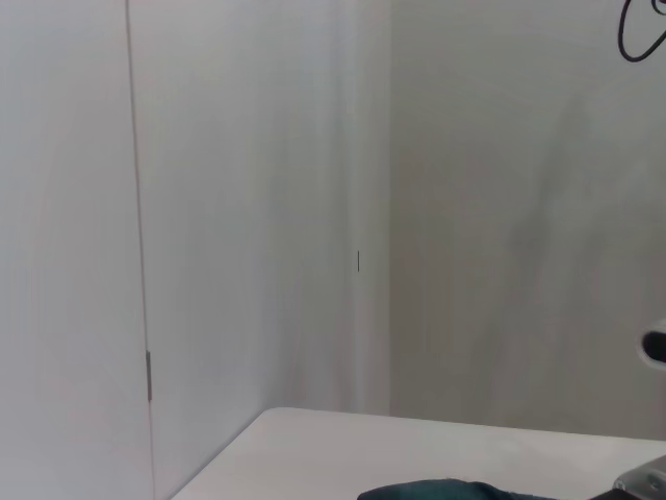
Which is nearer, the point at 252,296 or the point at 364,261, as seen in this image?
the point at 252,296

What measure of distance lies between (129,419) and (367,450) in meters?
0.274

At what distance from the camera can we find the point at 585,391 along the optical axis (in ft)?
5.107

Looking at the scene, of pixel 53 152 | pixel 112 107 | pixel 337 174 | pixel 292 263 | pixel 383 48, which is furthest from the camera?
pixel 383 48

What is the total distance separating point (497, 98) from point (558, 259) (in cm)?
41.0

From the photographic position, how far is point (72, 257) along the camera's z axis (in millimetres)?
438

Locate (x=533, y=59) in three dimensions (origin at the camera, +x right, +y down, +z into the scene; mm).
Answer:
(478, -446, 1476)

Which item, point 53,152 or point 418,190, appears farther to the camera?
point 418,190

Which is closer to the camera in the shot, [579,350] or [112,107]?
[112,107]

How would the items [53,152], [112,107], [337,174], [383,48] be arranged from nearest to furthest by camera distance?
[53,152] < [112,107] < [337,174] < [383,48]

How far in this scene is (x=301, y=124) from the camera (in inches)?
34.97

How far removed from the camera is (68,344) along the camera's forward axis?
17.19 inches

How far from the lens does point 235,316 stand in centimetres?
69.6

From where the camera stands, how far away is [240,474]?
0.627 m

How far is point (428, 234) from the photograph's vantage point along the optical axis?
1.578 m

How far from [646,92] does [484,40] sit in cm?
38.1

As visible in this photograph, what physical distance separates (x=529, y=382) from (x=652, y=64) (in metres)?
0.794

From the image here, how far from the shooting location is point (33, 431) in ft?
1.338

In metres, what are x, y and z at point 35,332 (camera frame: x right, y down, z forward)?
(-0.185, 0.051, 0.408)

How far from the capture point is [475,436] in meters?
0.719

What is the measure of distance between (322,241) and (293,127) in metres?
0.209

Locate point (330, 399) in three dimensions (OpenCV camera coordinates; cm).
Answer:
(0.7, 25.0, 108.2)

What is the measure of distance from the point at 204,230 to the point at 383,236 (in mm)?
898
